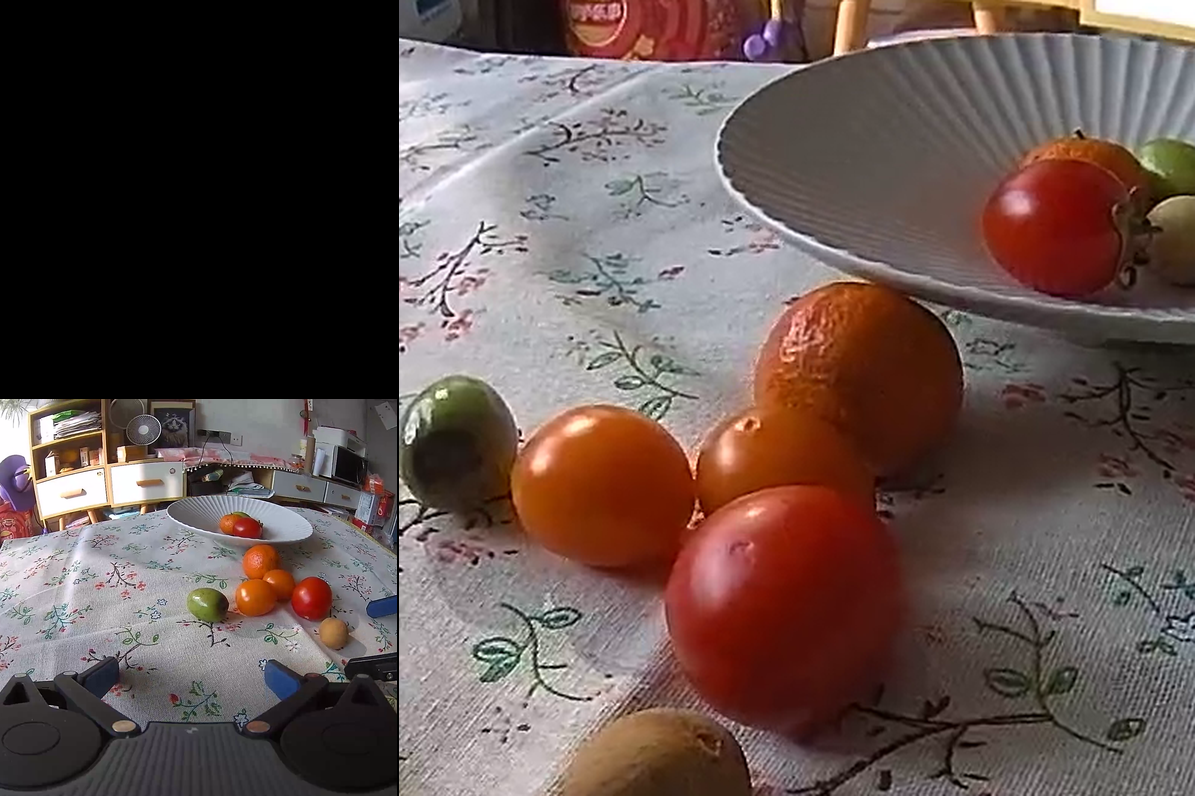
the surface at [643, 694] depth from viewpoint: 0.184 m
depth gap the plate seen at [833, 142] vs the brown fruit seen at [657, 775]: 0.174 m
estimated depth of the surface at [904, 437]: 0.219 m
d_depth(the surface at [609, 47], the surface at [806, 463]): 1.237 m
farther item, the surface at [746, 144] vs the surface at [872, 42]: the surface at [872, 42]
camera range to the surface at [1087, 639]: 0.186 m
